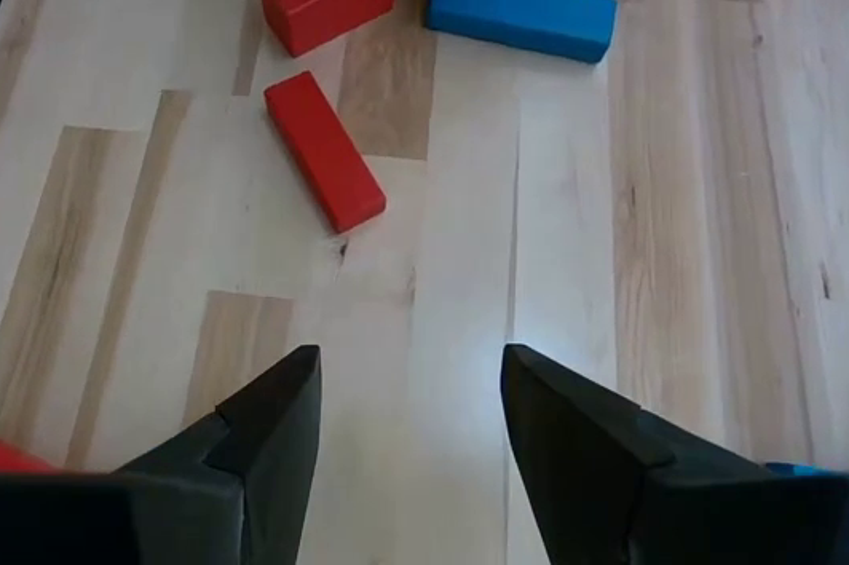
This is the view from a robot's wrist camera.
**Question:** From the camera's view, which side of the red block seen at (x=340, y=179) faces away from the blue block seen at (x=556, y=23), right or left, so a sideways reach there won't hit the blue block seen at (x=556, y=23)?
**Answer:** left

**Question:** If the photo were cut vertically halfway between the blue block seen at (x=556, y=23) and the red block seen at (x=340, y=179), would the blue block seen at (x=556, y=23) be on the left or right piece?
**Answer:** right

